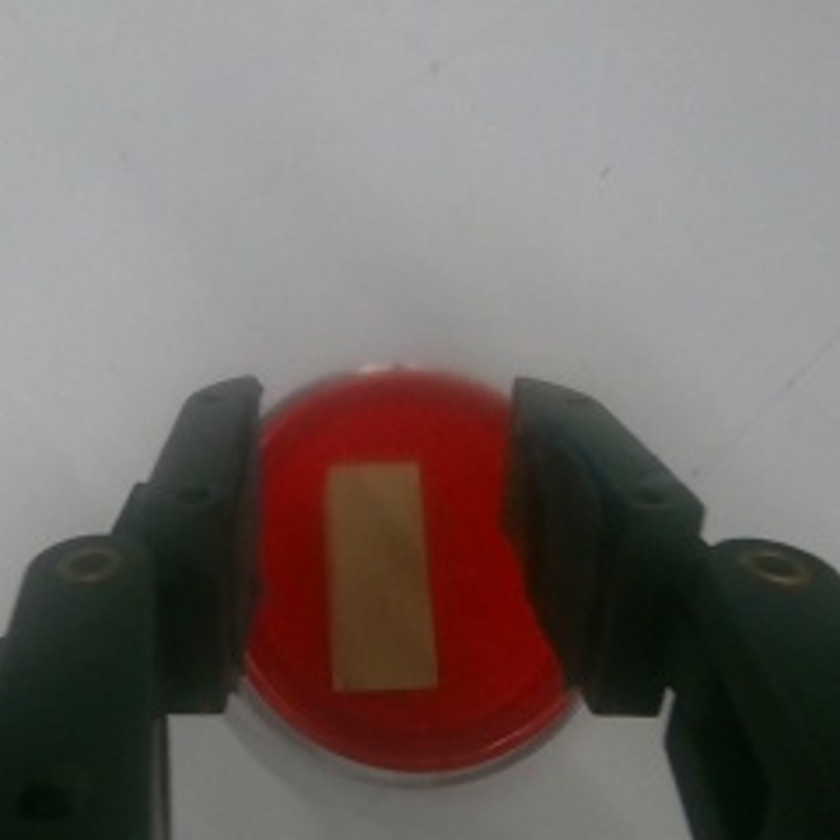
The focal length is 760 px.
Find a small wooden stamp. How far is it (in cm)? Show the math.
Position in the image: (383, 575)
Endpoints: (331, 579), (429, 575)
Apparent span = √((429 − 331)² + (579 − 575)²) = 98 px
True span ≈ 1.6 cm
Depth = focal length × true span / apparent span = 760 × 1.6 / 98 = 12.4 cm
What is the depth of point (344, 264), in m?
0.180
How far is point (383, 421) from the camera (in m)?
0.154
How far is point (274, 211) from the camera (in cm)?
18.4
